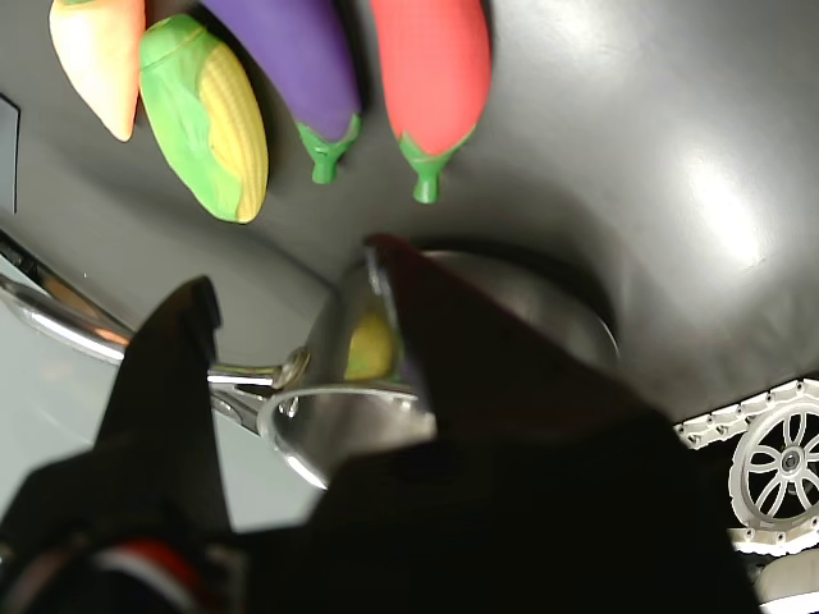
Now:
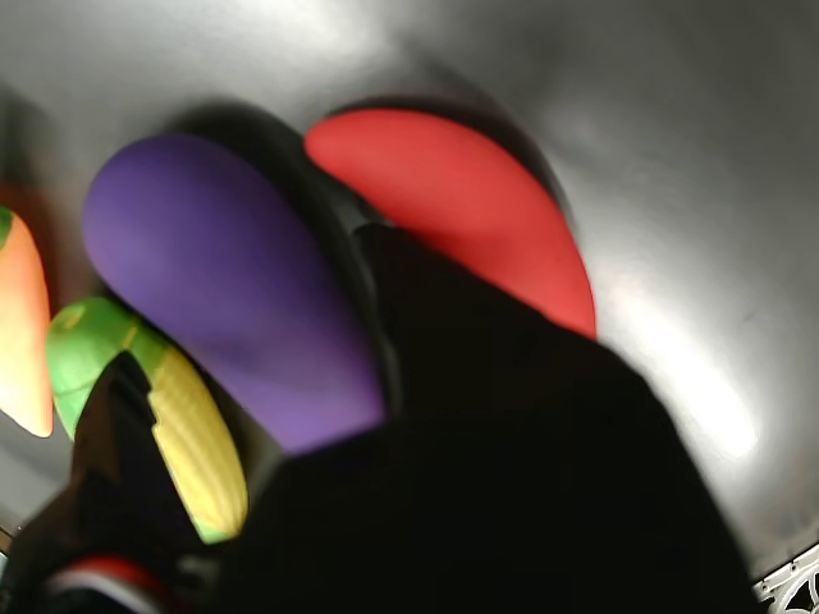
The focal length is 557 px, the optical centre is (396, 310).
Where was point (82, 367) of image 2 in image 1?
[164, 47]
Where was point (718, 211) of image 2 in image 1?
out of view
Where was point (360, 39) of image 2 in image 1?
out of view
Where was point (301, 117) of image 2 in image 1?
out of view
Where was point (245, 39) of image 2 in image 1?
out of view
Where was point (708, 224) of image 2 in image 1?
out of view
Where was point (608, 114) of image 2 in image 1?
out of view
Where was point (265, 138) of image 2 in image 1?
out of view
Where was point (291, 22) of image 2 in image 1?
out of view
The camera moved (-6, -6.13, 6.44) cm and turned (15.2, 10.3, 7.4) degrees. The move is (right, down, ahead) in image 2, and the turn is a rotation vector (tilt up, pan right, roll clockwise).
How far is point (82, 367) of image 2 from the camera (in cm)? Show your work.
Same point in image 1: (164, 47)
Lens distortion: too large to triangulate
Depth by eye ≈ 13.3 cm
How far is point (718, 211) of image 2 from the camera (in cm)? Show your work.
Same point in image 1: out of view, so can't triangulate
Depth by eye ≈ 12.1 cm
